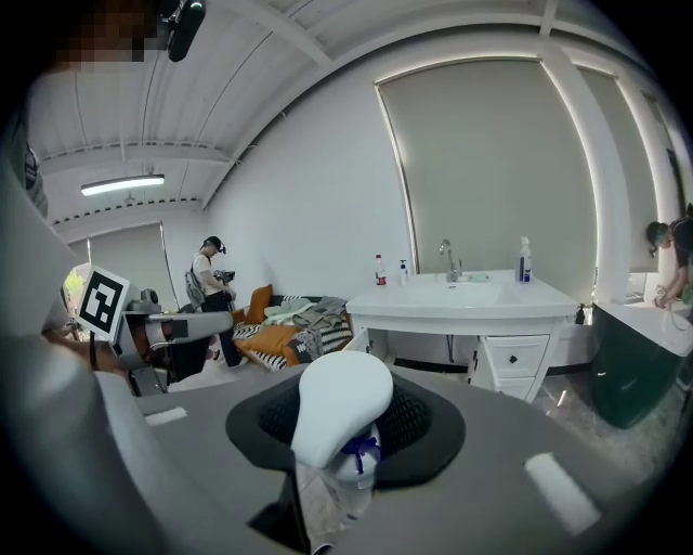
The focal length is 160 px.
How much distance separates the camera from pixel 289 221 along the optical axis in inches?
61.66

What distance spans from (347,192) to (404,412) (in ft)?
4.448

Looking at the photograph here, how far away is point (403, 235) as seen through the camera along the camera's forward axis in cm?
105.5

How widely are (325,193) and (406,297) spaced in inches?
42.58

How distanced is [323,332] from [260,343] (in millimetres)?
506

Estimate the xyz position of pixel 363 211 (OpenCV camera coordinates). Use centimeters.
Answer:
(12.4, -51.8, 115.9)

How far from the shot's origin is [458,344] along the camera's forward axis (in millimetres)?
988

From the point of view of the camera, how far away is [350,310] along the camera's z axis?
31.04 inches

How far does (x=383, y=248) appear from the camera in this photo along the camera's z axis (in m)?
1.149

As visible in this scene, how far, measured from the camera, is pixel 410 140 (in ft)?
3.130

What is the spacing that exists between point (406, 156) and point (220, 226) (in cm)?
320.0

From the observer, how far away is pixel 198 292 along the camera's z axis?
136.8 cm

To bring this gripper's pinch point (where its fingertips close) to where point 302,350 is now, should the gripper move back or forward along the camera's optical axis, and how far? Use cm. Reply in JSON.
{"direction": "forward", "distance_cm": 83.2}

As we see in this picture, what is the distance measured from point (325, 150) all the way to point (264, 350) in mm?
1701

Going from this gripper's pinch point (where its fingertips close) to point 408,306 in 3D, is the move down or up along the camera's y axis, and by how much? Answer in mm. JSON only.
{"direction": "down", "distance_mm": 47}

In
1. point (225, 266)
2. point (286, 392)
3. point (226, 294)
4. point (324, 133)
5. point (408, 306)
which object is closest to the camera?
point (286, 392)

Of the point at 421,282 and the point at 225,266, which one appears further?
the point at 225,266

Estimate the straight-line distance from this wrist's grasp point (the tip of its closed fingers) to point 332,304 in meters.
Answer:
1.254

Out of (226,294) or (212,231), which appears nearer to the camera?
(226,294)

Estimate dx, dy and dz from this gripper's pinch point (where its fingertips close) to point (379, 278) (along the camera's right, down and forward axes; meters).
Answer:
(0.212, -0.074, 0.900)

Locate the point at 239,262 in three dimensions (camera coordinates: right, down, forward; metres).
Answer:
(-1.709, -0.299, 2.342)

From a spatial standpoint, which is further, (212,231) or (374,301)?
(212,231)

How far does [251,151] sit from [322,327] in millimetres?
2395

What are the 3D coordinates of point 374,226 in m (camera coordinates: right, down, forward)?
(0.200, -0.404, 1.146)

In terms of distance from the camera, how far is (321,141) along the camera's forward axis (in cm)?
117.4

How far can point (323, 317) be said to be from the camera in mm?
1168

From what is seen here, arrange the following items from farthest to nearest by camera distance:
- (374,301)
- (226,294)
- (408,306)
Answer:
(226,294) > (374,301) > (408,306)
